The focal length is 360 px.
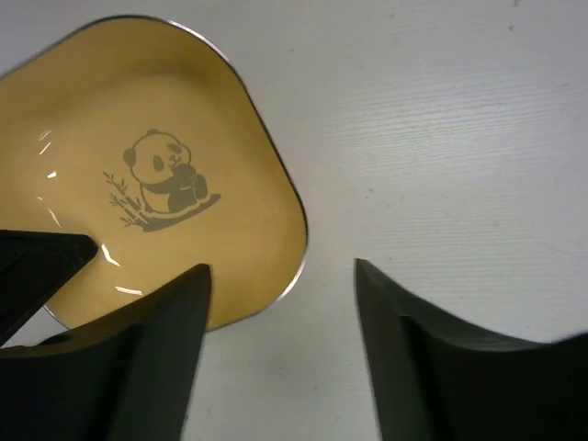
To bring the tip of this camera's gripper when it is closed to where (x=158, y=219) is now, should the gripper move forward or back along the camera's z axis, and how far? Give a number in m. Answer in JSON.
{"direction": "forward", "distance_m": 0.060}

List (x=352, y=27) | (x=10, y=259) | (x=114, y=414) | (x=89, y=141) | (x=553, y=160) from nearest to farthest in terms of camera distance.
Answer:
(x=114, y=414) < (x=10, y=259) < (x=89, y=141) < (x=553, y=160) < (x=352, y=27)

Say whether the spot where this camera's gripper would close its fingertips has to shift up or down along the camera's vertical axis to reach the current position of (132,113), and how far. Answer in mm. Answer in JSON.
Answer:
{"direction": "up", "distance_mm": 79}

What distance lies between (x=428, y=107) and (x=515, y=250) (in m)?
0.133

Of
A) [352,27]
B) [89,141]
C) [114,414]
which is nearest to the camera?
[114,414]

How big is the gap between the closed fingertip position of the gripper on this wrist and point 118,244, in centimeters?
11.7

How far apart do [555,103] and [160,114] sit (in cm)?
28.5

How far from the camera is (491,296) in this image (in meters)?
0.286

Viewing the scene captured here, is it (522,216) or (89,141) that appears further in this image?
(522,216)

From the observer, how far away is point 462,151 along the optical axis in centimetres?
28.8

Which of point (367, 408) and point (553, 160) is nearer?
point (553, 160)

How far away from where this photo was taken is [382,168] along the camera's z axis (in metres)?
0.300

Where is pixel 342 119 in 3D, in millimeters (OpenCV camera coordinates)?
(39, -87, 305)

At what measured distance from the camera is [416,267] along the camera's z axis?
296mm

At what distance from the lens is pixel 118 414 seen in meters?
0.071

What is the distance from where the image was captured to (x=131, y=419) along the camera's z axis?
0.251 ft

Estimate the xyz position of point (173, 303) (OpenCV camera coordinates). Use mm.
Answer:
(-34, 22, 101)

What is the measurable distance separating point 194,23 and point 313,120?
14.5cm

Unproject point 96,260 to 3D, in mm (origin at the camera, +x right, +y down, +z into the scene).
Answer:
(-115, 22, 208)

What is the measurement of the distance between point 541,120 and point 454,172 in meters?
0.074

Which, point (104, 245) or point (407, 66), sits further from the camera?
point (407, 66)

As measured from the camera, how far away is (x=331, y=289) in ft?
1.016

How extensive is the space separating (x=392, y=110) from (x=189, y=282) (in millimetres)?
240

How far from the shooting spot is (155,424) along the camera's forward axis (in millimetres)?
89

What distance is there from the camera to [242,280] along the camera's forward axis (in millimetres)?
205

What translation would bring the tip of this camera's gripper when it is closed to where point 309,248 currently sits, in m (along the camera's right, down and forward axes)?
(0.017, 0.003, 0.163)
